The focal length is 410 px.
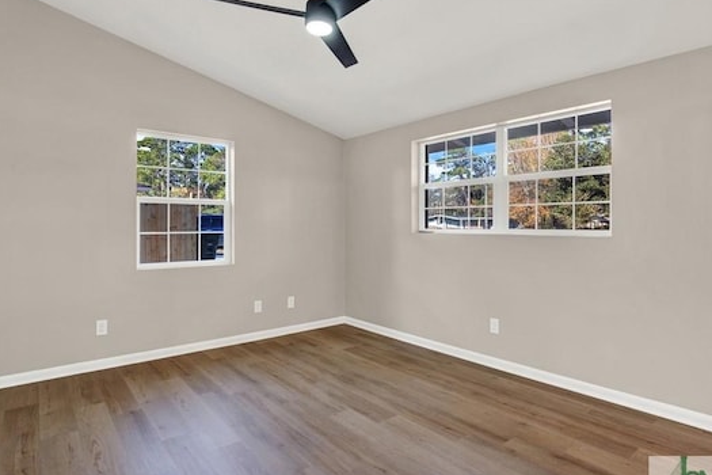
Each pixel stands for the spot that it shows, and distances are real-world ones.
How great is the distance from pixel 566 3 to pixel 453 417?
2691 mm

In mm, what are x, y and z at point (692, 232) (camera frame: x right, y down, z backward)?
(2157, -34, -2668)

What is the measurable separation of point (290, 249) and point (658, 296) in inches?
140

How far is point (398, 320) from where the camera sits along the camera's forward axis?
15.5 feet

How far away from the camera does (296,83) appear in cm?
408

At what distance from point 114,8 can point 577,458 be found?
455 centimetres

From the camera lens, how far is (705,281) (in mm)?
2631

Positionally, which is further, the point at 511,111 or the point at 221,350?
the point at 221,350

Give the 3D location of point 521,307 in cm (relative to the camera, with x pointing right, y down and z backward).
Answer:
(141, 59, -357)

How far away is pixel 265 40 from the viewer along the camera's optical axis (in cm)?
340

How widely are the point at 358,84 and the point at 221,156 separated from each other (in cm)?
170

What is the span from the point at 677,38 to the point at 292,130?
3645 millimetres

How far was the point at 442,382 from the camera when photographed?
3418mm

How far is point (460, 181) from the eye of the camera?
416 centimetres

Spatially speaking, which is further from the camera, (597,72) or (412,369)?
(412,369)

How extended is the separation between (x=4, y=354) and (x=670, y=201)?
198 inches

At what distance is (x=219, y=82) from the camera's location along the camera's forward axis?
4.33 m

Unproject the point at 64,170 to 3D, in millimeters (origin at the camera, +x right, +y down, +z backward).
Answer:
(-2495, -578, -3510)

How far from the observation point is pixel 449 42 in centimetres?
303

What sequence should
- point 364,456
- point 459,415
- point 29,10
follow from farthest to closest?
point 29,10 > point 459,415 > point 364,456

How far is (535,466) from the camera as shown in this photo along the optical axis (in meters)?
2.23

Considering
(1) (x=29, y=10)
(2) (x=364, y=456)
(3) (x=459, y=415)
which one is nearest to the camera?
(2) (x=364, y=456)

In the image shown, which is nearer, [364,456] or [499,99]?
[364,456]
